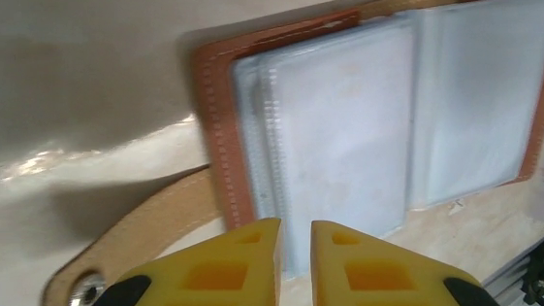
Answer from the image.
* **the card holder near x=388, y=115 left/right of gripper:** right
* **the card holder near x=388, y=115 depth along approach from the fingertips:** 0.056 m
